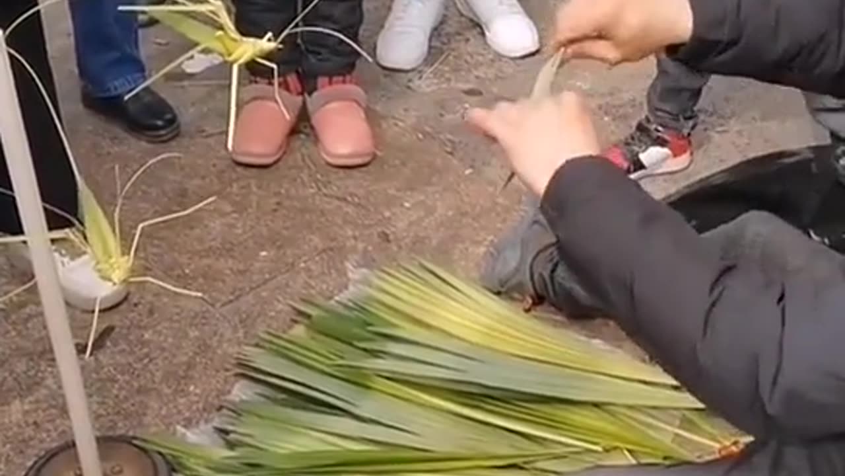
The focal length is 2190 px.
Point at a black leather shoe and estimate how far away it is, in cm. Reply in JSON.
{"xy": [138, 114], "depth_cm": 364.8}
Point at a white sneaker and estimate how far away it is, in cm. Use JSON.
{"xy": [75, 276], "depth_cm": 325.4}
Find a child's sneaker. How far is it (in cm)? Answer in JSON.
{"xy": [651, 151], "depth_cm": 355.2}
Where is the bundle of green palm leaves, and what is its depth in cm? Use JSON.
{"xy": [445, 391], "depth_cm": 294.1}
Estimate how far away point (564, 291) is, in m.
3.169
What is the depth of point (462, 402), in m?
2.929
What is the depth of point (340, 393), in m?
2.946
